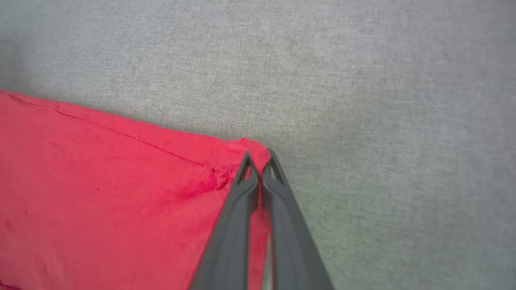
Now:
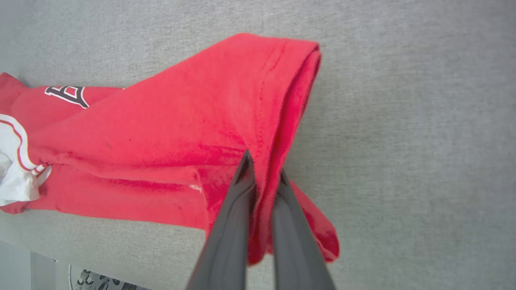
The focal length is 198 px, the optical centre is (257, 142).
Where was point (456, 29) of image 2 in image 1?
out of view
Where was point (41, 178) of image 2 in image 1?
out of view
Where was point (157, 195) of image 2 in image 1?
out of view
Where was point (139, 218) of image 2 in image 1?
out of view
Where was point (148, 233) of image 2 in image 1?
out of view
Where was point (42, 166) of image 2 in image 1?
out of view
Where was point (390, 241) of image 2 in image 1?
out of view
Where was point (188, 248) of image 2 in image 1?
out of view
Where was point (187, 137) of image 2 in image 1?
out of view
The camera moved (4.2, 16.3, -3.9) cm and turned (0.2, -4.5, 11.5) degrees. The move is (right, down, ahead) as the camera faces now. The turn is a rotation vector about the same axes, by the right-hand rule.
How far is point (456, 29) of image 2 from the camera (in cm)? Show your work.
In image 1: out of view, so can't triangulate
Depth by eye ≈ 12.5 cm
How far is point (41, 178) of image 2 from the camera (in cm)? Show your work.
In image 1: out of view, so can't triangulate
Depth by eye ≈ 23.0 cm
